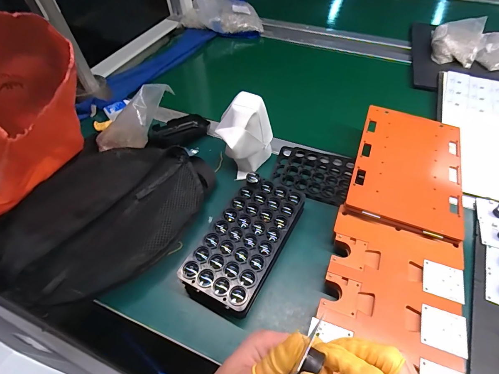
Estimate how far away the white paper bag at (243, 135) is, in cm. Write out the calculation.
Edge pixels: (232, 100), (261, 164)
Actual size ≈ 12.1 cm
Apparent size = √((261 − 232)² + (164 − 100)²) = 70 px
Focal length ≈ 290 px
Distance = focal length × actual size ÷ apparent size = 290 × 12.1 ÷ 70 = 50.1 cm
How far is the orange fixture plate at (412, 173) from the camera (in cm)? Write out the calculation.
Edge pixels: (344, 200), (464, 230)
Actual size ≈ 19.7 cm
Apparent size = √((464 − 344)² + (230 − 200)²) = 124 px
Distance = focal length × actual size ÷ apparent size = 290 × 19.7 ÷ 124 = 46.1 cm
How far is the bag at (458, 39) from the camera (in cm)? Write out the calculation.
Edge pixels: (430, 42), (481, 42)
Actual size ≈ 13.2 cm
Apparent size = 481 − 430 = 51 px
Distance = focal length × actual size ÷ apparent size = 290 × 13.2 ÷ 51 = 75.1 cm
